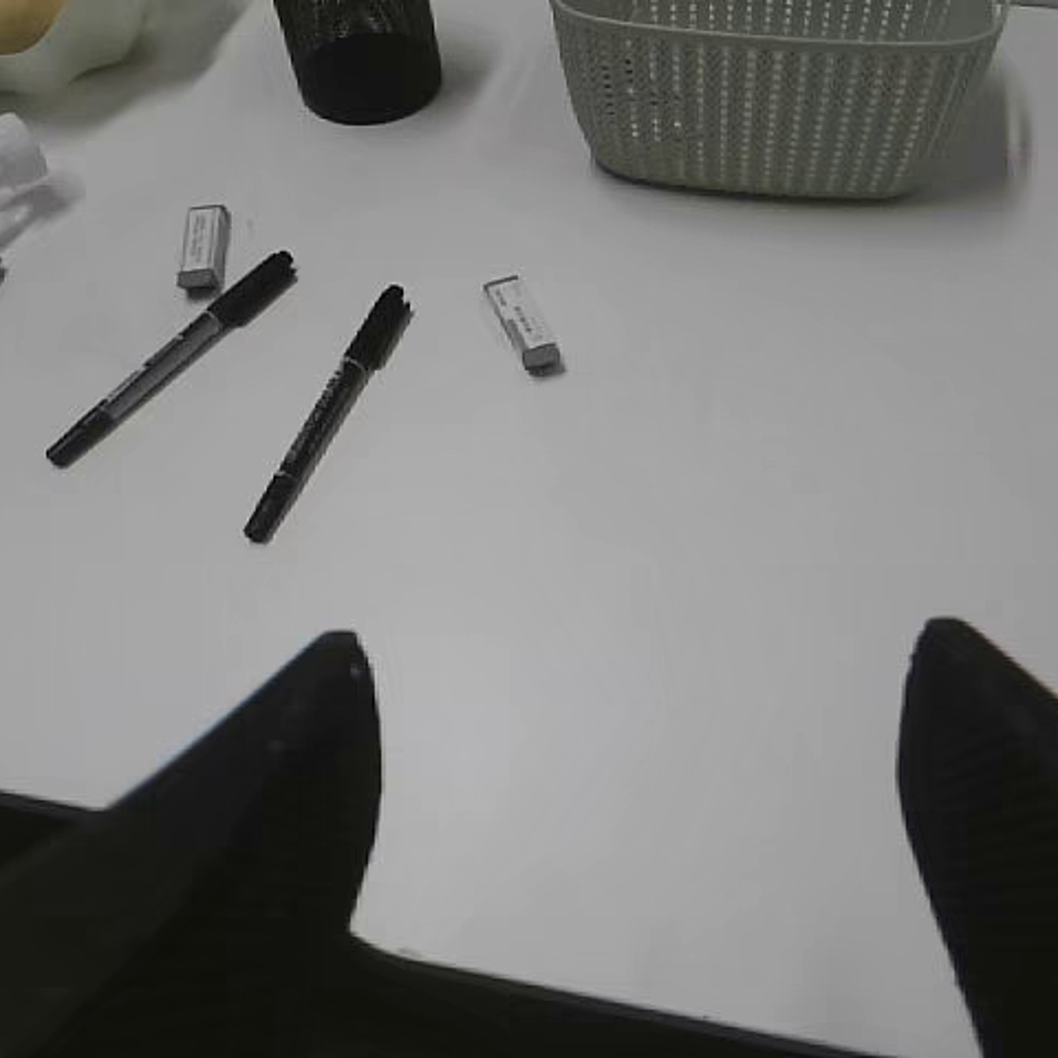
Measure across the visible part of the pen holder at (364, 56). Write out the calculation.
Physical size ≈ 7.4 cm
Edges: (294, 62), (439, 62)
Size in the image = 439 - 294 = 145 px
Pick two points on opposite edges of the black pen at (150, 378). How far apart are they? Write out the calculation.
Physical size ≈ 13.3 cm
Edges: (51, 462), (291, 261)
Size in the image = sqrt((291 - 51)^2 + (462 - 261)^2) = 313 px
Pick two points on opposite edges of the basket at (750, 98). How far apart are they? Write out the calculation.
Physical size ≈ 18.1 cm
Edges: (571, 99), (968, 99)
Size in the image = 968 - 571 = 397 px
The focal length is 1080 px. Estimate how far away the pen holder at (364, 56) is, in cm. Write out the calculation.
Distance = focal length * physical size / size in the image = 1080 * 7.4 / 145 = 55.1 cm
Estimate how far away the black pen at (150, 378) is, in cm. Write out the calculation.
Distance = focal length * physical size / size in the image = 1080 * 13.3 / 313 = 45.9 cm
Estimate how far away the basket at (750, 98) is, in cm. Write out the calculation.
Distance = focal length * physical size / size in the image = 1080 * 18.1 / 397 = 49.2 cm
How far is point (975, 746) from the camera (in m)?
0.10
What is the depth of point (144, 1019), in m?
0.07
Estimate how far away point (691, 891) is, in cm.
33.1
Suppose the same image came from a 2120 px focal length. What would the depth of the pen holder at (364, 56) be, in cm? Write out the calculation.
Distance = focal length * physical size / size in the image = 2120 * 7.4 / 145 = 108.2 cm
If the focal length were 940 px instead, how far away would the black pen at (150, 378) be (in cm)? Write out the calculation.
Distance = focal length * physical size / size in the image = 940 * 13.3 / 313 = 39.9 cm
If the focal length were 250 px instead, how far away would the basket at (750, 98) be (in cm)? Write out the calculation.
Distance = focal length * physical size / size in the image = 250 * 18.1 / 397 = 11.4 cm
